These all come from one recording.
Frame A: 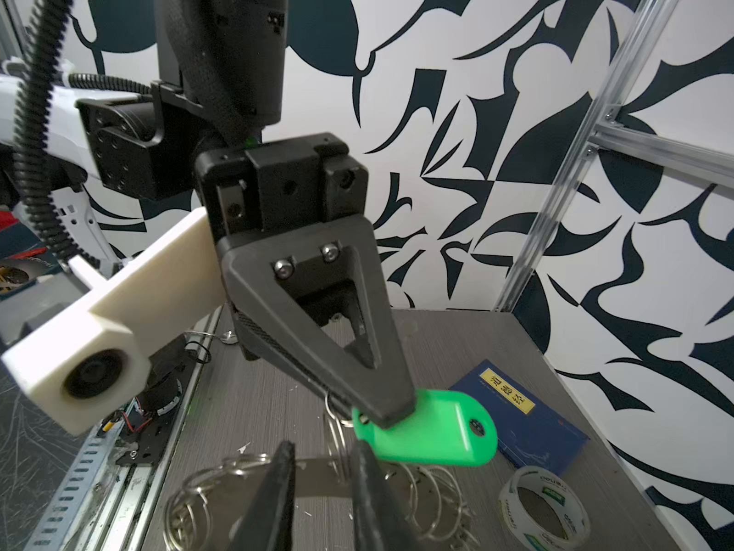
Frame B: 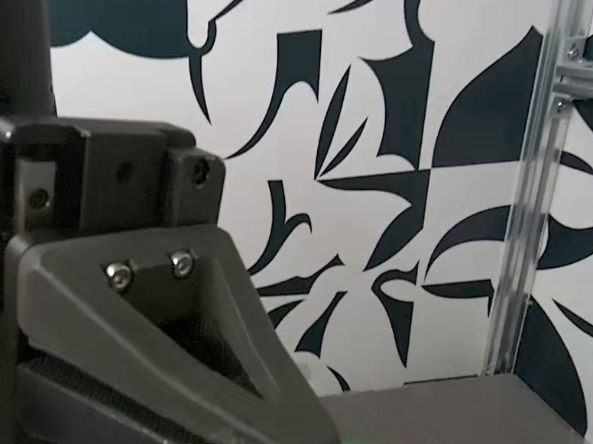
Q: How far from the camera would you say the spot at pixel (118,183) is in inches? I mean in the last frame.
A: 5.7
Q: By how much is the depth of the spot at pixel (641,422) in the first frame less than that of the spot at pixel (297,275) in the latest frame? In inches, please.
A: 7.4
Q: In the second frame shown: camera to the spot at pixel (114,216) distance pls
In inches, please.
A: 5.8
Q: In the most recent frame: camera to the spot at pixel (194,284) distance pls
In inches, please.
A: 5.8
